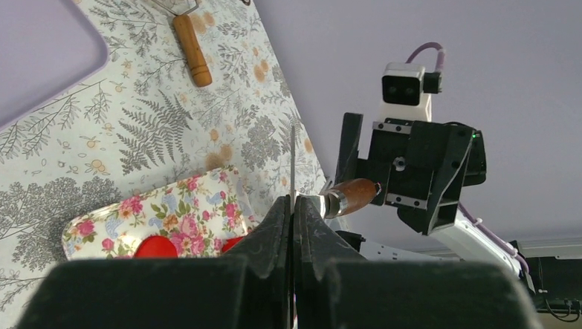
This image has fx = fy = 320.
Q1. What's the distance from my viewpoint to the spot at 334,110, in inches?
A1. Depth: 33.4 inches.

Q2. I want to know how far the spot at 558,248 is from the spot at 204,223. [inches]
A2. They're about 33.8 inches apart.

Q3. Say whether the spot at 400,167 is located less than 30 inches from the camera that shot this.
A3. Yes.

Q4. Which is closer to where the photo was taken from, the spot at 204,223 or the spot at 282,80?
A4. I'd say the spot at 204,223.

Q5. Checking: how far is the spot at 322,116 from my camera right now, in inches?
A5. Approximately 34.2 inches.

